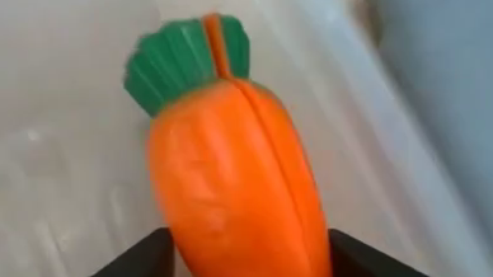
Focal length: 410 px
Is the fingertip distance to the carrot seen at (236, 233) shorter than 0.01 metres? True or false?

false

